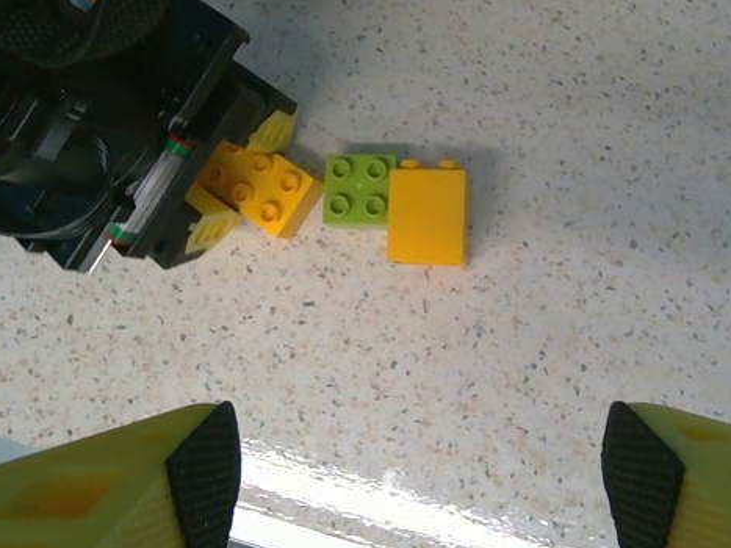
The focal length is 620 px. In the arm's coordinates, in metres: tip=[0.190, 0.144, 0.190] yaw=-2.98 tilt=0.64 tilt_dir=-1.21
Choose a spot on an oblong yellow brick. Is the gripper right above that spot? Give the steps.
Oblong yellow brick: pixel (426, 215)
Going straight down, the gripper lands at: (481, 354)
Error right in the picture: about -0.019 m
Error up in the picture: about 0.057 m
Picture right, in the arm's axes = (cos(yaw), sin(yaw)) = (cos(-2.98), sin(-2.98)) = (-0.987, -0.161)
Picture up, in the arm's axes = (-sin(yaw), cos(yaw)) = (0.161, -0.987)
Move = error right * picture right + error up * picture up = -0.019 * (-0.987, -0.161) + 0.057 * (0.161, -0.987) = (0.028, -0.053) m
Target = tip + move = (0.190, 0.144) + (0.028, -0.053) = (0.218, 0.091) m
Length of the move = sqrt(0.028^2 + (-0.053)^2) = 0.060 m
Lined up (within 0.02 m)? 0.060 >= 0.02, so no
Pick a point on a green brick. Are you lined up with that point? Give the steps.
Green brick: pixel (360, 190)
Going straight down, the gripper lands at: (481, 354)
Error right in the picture: about -0.050 m
Error up in the picture: about 0.071 m
Picture right, in the arm's axes = (cos(yaw), sin(yaw)) = (cos(-2.98), sin(-2.98)) = (-0.987, -0.161)
Picture up, in the arm's axes = (-sin(yaw), cos(yaw)) = (0.161, -0.987)
Move = error right * picture right + error up * picture up = -0.050 * (-0.987, -0.161) + 0.071 * (0.161, -0.987) = (0.061, -0.062) m
Target = tip + move = (0.190, 0.144) + (0.061, -0.062) = (0.251, 0.082) m
Length of the move = sqrt(0.061^2 + (-0.062)^2) = 0.087 m
Lined up (within 0.02 m)? 0.087 >= 0.02, so no
